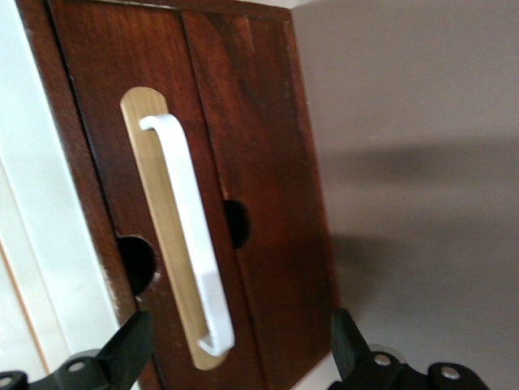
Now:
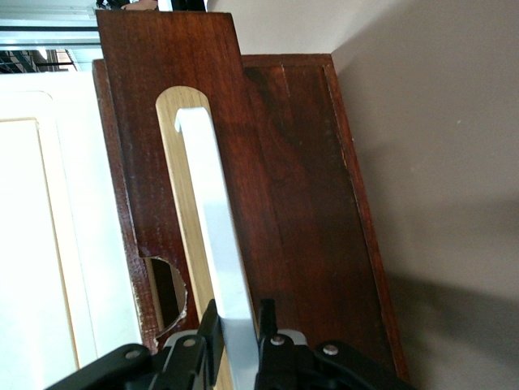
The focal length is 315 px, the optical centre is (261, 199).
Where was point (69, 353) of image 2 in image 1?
[28, 362]
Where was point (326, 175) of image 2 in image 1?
[285, 139]
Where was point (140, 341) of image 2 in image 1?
[116, 329]
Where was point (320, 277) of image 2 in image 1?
[281, 237]
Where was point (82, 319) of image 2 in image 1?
[41, 319]
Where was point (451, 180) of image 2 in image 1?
[407, 152]
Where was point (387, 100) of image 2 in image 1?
[352, 71]
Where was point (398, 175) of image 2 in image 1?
[355, 143]
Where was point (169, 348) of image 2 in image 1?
on the gripper
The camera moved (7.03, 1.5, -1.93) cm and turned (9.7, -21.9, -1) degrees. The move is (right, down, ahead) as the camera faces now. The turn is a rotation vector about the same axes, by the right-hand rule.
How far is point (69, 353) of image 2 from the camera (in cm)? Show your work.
In image 1: (28, 362)
Lens distortion: small
Corrected for the turn = (28, 362) rotated by (-9.7, 21.9, 1) degrees = (164, 395)
Parallax in x = 164 - 69 = 95 px
Pixels from centre = 164 - 261 = -97 px
Depth = (focal length * move right - pixels from centre * move ahead) / parallax = (315 * 7.03 - (-97) * (-1.93)) / 95 = (2214.45 - 187.21) / 95 = 2027.24 / 95 = 21.3 cm
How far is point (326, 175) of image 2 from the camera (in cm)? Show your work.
In image 1: (285, 139)
Lens distortion: small
Corrected for the turn = (285, 139) rotated by (-9.7, 21.9, 1) degrees = (416, 192)
Parallax in x = 416 - 326 = 90 px
Pixels from centre = 416 - 261 = 155 px
Depth = (focal length * move right - pixels from centre * move ahead) / parallax = (315 * 7.03 - 155 * (-1.93)) / 90 = (2214.45 - (-299.15)) / 90 = 2513.6 / 90 = 27.9 cm
